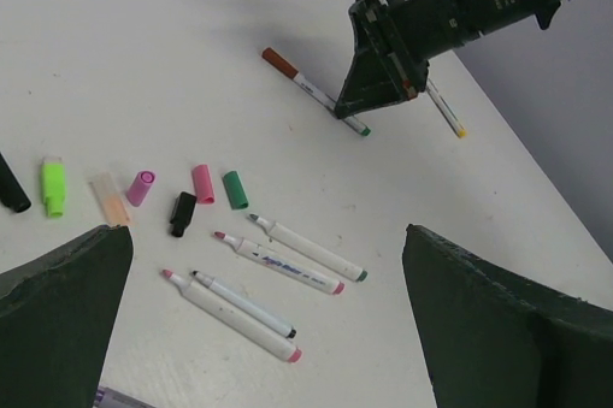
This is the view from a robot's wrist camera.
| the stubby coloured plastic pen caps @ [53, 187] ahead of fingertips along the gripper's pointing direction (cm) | 10.6 |
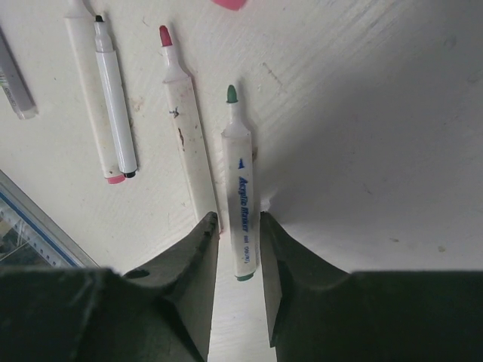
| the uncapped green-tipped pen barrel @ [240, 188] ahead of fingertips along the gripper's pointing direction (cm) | 0.5 |
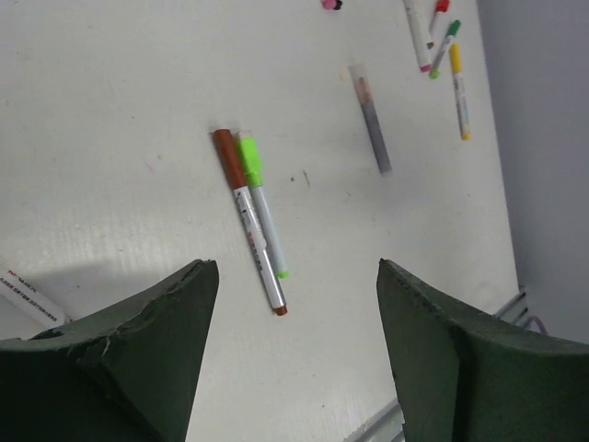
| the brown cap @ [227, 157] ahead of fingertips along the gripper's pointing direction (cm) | 11.2 |
